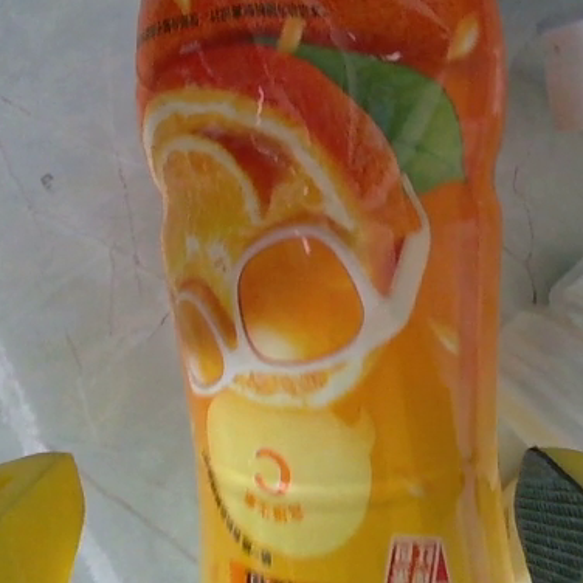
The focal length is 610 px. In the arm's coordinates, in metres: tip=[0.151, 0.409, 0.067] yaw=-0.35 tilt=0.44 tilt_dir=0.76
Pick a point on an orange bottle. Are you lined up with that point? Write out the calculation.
Orange bottle: pixel (323, 89)
Going straight down, the gripper lands at: (300, 482)
Offset right in the image ≈ 0.002 m
Offset up in the image ≈ 0.057 m
Image right, in the arm's axes = (cos(yaw), sin(yaw)) = (cos(-0.35), sin(-0.35)) = (0.939, -0.343)
Image up, in the arm's axes = (-sin(yaw), cos(yaw)) = (0.343, 0.939)
Move = offset right × image right + offset up × image up = 0.002 × (0.939, -0.343) + 0.057 × (0.343, 0.939) = (0.021, 0.053) m
New position = tip + move = (0.151, 0.409) + (0.021, 0.053) = (0.172, 0.462) m
Length of the move = √(0.021² + 0.053²) = 0.057 m
Lined up (within 0.02 m)? 0.057 ≥ 0.02, so no
